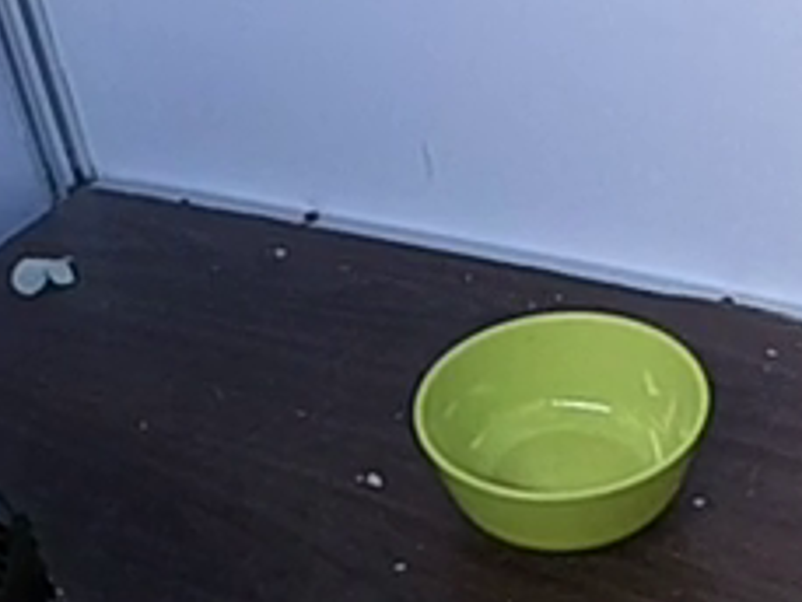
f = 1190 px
Please work out how wide the lime-green bowl at <562, 418> is.
[A] 109 mm [B] 57 mm
=> A
What is the distance between the camera and the lime-green bowl at <562, 418>?
[A] 491 mm [B] 1047 mm [C] 717 mm [D] 1531 mm
=> A
